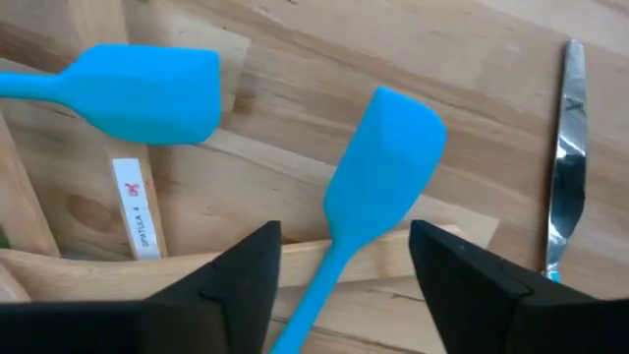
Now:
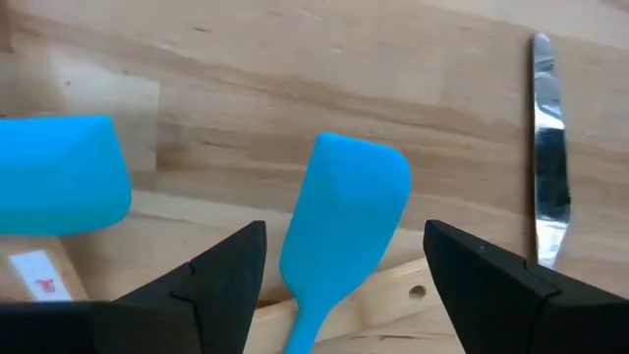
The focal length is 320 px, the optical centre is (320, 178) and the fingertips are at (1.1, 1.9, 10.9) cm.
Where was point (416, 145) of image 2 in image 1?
[451, 123]
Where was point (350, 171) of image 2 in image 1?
[396, 125]
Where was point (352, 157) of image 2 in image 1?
[399, 114]
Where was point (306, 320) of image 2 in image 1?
[334, 256]
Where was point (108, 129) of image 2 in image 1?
[214, 63]
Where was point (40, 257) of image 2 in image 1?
[134, 164]
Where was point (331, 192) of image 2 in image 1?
[377, 140]
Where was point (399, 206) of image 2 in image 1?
[431, 165]
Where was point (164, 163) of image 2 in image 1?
[239, 106]
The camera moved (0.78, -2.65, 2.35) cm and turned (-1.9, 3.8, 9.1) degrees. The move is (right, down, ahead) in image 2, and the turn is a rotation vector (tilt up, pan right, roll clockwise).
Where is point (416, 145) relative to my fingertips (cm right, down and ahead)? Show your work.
Match in image 1: (451, 123)
Lens distortion: small
With the camera's turn undone = (451, 123) rotated by (1.9, -3.8, -9.1) degrees = (417, 95)
Disparity in y = 95 - 145 = -50 px
Pixels from centre = 95 - 178 = -83 px
Depth = (focal length * move down - pixels from centre * move ahead) / disparity = (320 * (-2.65) - (-83) * 2.35) / (-50) = (-848 - (-195.05)) / (-50) = -652.95 / (-50) = 13.1 cm
Right of the camera = (x - centre x) * depth / focal length = (416 - 320) * 13.1 / 320 = 3.9 cm
Down from the camera = (y - centre y) * depth / focal length = (145 - 178) * 13.1 / 320 = -1.4 cm
From the fingertips = (right, down, depth) - fingertips = (3.9, -1.4, 13.1) - (1.1, 1.9, 10.9) = (2.8, -3.3, 2.2) cm
Is that point where the fingertips would close? no
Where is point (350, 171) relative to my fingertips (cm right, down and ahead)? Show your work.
Match in image 1: (396, 125)
Lens distortion: small
With the camera's turn undone = (396, 125) rotated by (1.9, -3.8, -9.1) degrees = (364, 105)
Disparity in y = 105 - 171 = -66 px
Pixels from centre = 105 - 178 = -73 px
Depth = (focal length * move down - pixels from centre * move ahead) / disparity = (320 * (-2.65) - (-73) * 2.35) / (-66) = (-848 - (-171.55)) / (-66) = -676.45 / (-66) = 10.2 cm
Right of the camera = (x - centre x) * depth / focal length = (350 - 320) * 10.2 / 320 = 1.0 cm
Down from the camera = (y - centre y) * depth / focal length = (171 - 178) * 10.2 / 320 = -0.2 cm
From the fingertips = (right, down, depth) - fingertips = (1.0, -0.2, 10.2) - (1.1, 1.9, 10.9) = (-0.1, -2.1, -0.7) cm
Is that point where the fingertips would close? no
